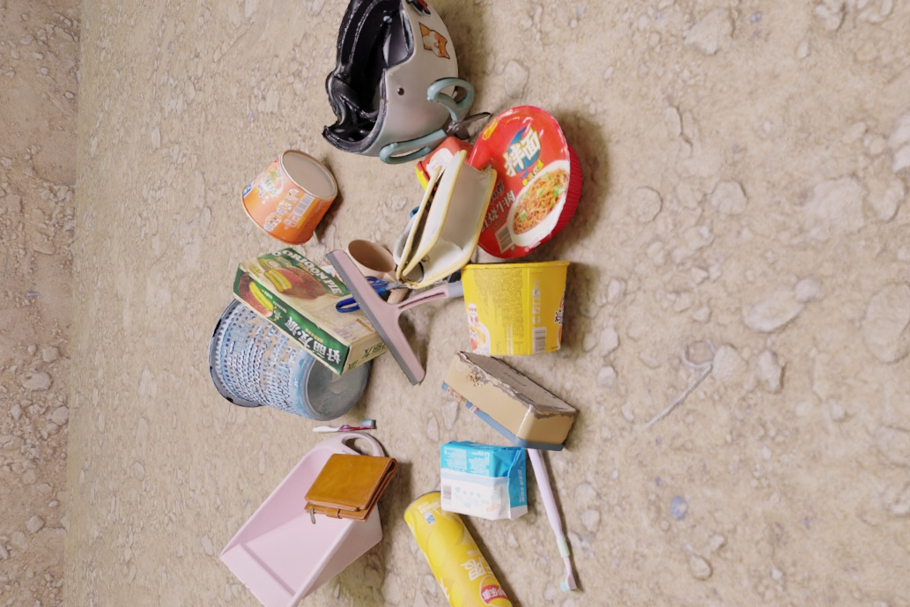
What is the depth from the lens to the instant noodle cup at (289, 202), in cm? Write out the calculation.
Opposite edges: (315, 158), (265, 232)
True size across the view ≈ 16.0 cm
Size in pixels = √((315 - 265)² + (232 - 158)²) = 89 px
Focal length ≈ 810 px
Distance from the camera = focal length · true size / size in pixels = 810 · 16.0 / 89 = 145.6 cm
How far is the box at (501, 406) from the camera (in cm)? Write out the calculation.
Opposite edges: (451, 364), (566, 440)
True size across the view ≈ 17.1 cm
Size in pixels = √((566 - 451)² + (440 - 364)²) = 138 px
Distance from the camera = focal length · true size / size in pixels = 810 · 17.1 / 138 = 100.4 cm
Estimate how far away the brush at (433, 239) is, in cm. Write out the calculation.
Opposite edges: (429, 201), (429, 286)
True size across the view ≈ 12.3 cm
Size in pixels = 286 - 201 = 85 px
Distance from the camera = focal length · true size / size in pixels = 810 · 12.3 / 85 = 117.2 cm
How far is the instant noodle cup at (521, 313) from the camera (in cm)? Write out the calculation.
Opposite edges: (463, 296), (565, 296)
True size across the view ≈ 12.4 cm
Size in pixels = 565 - 463 = 102 px
Distance from the camera = focal length · true size / size in pixels = 810 · 12.4 / 102 = 98.5 cm
